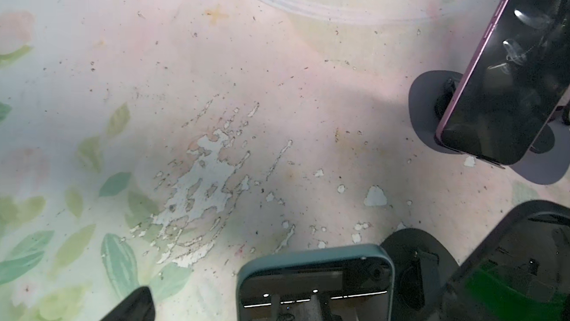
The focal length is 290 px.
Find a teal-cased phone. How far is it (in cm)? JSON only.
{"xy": [314, 309], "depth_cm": 13.7}
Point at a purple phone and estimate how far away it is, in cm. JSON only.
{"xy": [537, 44], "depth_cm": 20.3}
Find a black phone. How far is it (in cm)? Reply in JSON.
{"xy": [541, 286], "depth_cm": 13.7}
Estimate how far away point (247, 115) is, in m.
0.275
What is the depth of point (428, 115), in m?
0.290
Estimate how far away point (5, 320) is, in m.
0.218
